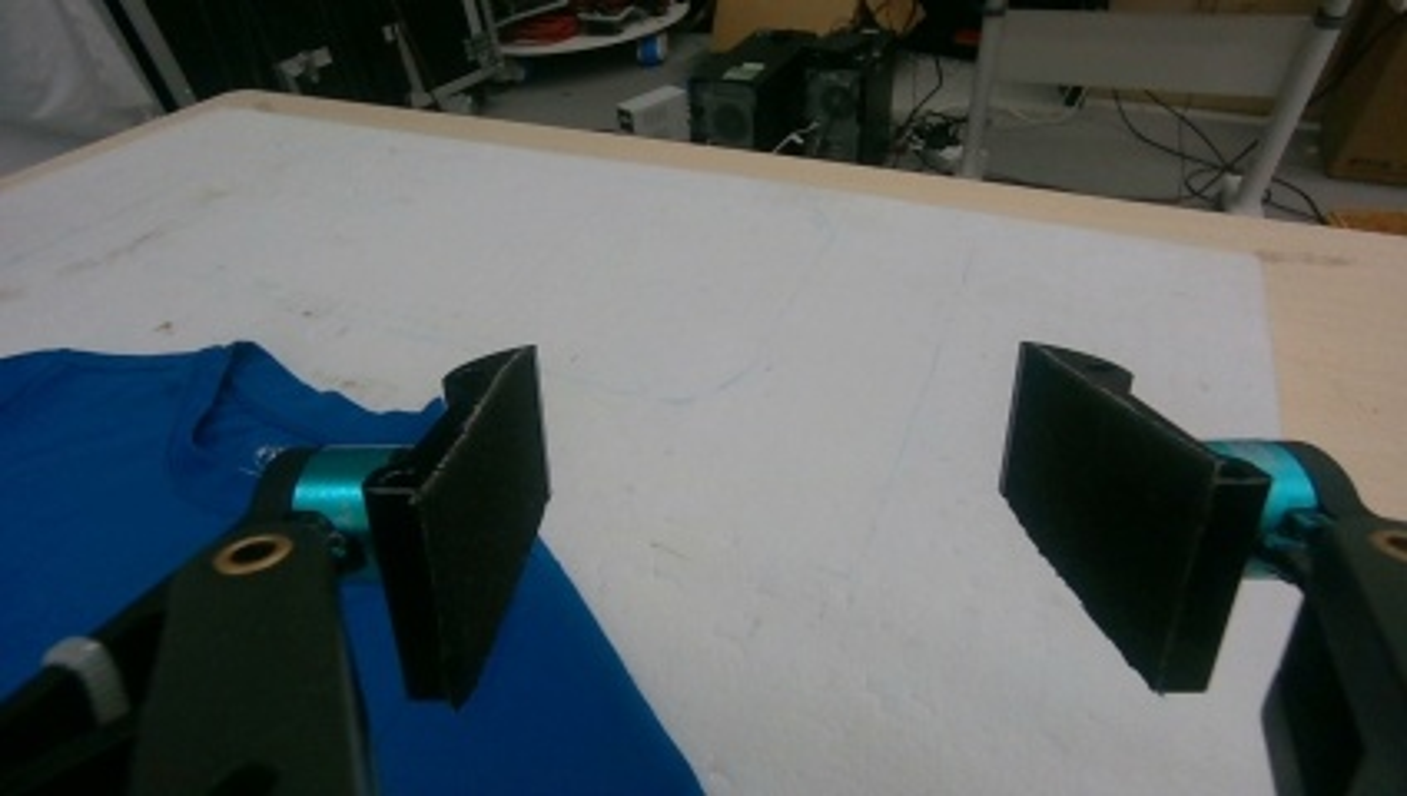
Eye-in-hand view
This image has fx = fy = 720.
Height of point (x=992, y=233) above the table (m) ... 0.000
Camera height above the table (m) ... 0.194
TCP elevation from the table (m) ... 0.113
